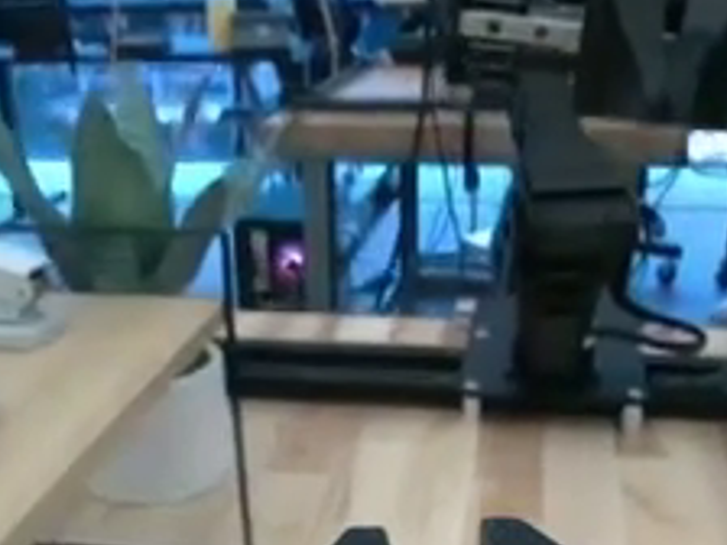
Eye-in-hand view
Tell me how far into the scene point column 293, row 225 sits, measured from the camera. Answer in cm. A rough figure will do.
257 cm
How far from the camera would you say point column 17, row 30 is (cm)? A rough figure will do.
388 cm
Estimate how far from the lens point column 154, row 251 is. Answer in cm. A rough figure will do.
57 cm
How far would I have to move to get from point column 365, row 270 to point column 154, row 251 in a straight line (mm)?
2105 mm
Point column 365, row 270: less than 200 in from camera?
yep
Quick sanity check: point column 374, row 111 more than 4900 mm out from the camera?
nope
